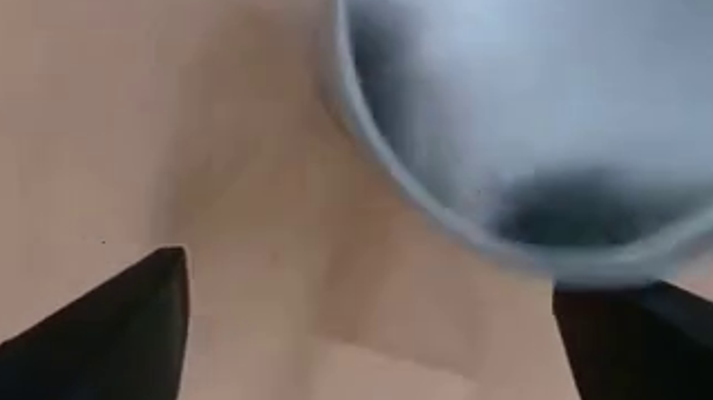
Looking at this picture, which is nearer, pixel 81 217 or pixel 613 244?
pixel 613 244

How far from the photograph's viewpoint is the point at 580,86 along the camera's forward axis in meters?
0.098

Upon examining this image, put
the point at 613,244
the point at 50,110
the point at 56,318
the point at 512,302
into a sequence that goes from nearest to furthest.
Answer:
the point at 56,318
the point at 613,244
the point at 50,110
the point at 512,302

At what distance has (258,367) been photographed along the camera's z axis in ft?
0.631

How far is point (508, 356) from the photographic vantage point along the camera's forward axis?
0.199 meters

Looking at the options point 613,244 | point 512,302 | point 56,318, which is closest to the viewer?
point 56,318

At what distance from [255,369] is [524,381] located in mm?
71

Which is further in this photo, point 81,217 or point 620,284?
point 81,217

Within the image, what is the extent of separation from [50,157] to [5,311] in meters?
0.042

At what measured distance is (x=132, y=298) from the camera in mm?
87

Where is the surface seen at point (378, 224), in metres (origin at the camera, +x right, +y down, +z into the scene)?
(0.005, 0.006, 0.188)

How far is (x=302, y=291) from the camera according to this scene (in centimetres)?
18.9

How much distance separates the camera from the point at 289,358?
0.193 m

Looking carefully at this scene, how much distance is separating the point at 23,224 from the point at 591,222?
5.46 inches

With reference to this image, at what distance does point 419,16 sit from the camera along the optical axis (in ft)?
0.308

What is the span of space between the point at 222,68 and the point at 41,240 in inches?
2.47

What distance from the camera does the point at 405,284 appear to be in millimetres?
192

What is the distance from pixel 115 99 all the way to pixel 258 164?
38mm

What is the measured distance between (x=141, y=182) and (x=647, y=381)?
129 millimetres

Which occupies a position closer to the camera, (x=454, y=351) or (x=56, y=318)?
(x=56, y=318)

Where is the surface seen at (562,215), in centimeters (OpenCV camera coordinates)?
(2.7, 0.2, 10.0)

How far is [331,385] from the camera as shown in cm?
19.5

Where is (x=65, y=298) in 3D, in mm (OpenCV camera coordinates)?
(-74, 25, 183)
